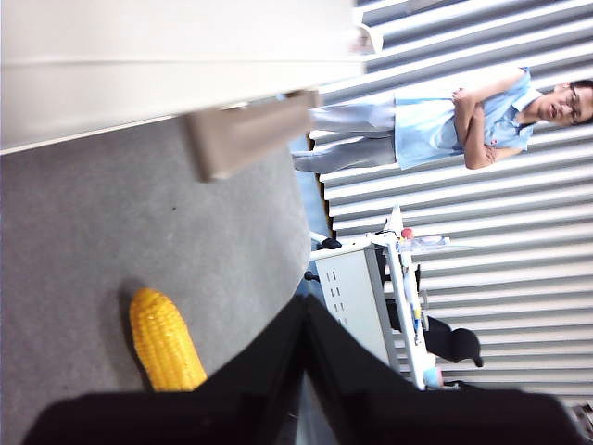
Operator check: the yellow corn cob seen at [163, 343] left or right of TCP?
left
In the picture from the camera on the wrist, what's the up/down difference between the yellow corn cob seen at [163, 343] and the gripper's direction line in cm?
down by 14.2
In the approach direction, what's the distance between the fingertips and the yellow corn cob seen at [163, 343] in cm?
18.4
